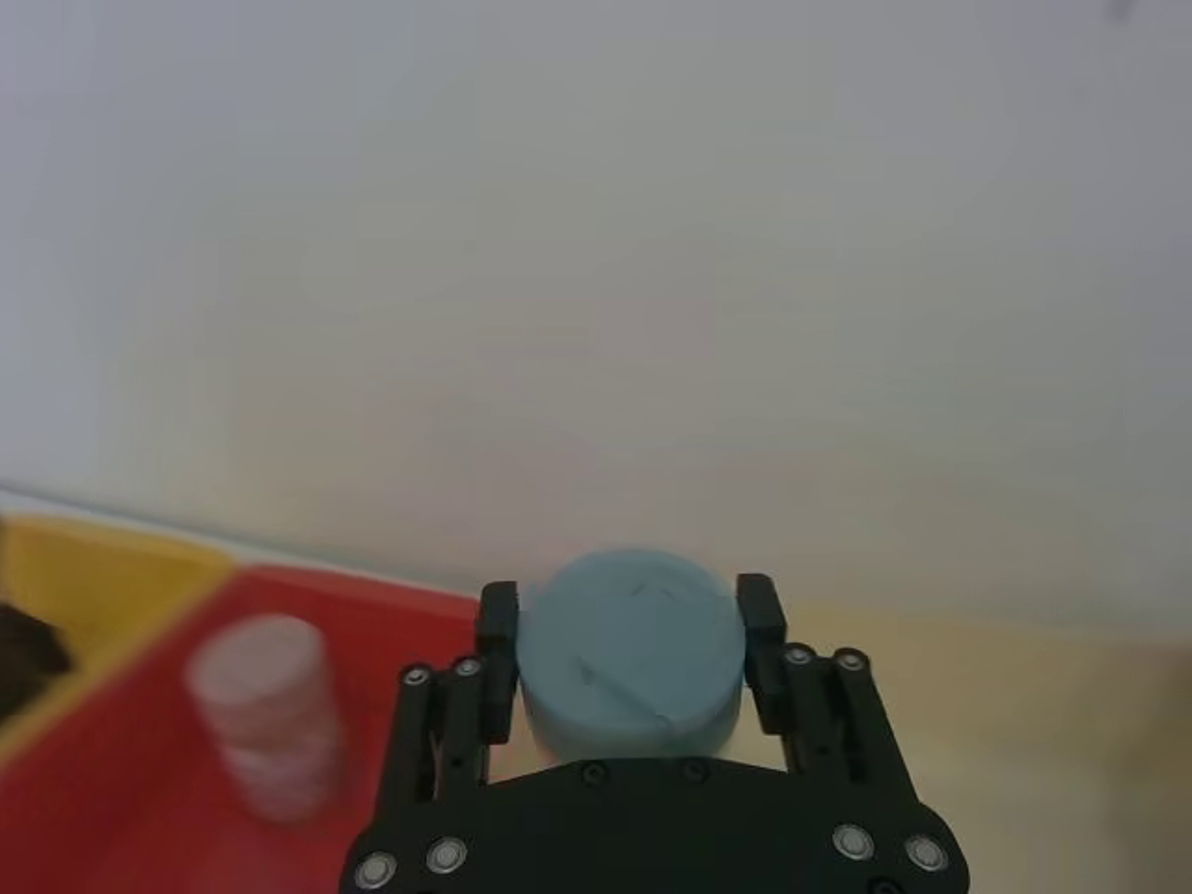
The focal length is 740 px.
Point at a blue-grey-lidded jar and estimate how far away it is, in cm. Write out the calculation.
Position in the image: (630, 641)
Endpoints: (518, 657), (743, 649)
Apparent size = √((743 − 518)² + (657 − 649)²) = 225 px
Actual size ≈ 4.7 cm
Distance from the camera = focal length × actual size ÷ apparent size = 740 × 4.7 ÷ 225 = 15.5 cm
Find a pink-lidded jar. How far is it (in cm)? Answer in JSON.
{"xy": [257, 678], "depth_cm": 28.6}
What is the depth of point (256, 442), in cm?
46.3
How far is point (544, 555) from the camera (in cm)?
42.6
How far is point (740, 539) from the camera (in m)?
0.380
